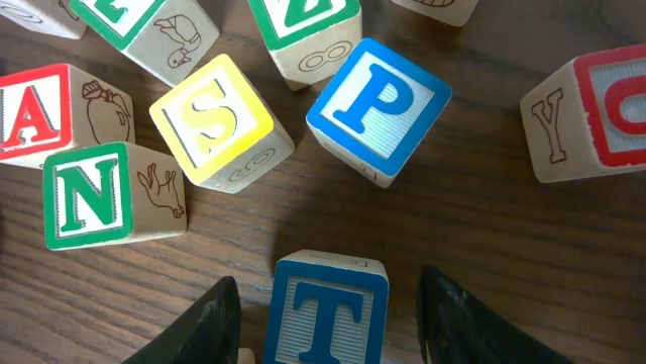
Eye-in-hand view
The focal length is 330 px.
the cube at (382, 101) from gripper fingertips	2 inches
